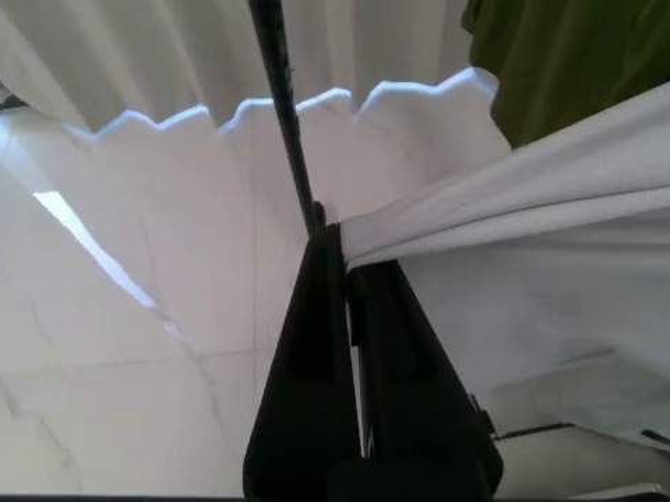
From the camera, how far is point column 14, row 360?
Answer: Roughly 1036 mm.
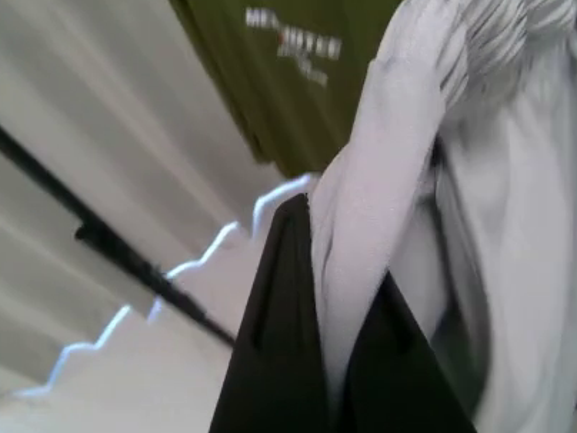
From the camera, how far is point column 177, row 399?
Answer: Roughly 1246 mm.
